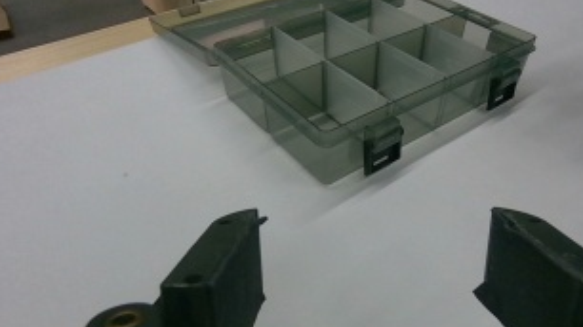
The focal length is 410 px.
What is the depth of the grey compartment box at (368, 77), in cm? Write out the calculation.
Real span ≈ 21.7 cm
Edges: (231, 100), (530, 52)
Span in the image = √((530 − 231)² + (100 − 52)²) = 303 px
Distance = focal length × real span / span in the image = 410 × 21.7 / 303 = 29.4 cm
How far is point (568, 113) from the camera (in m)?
0.312
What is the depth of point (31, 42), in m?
1.733
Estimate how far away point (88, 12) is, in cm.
195.6
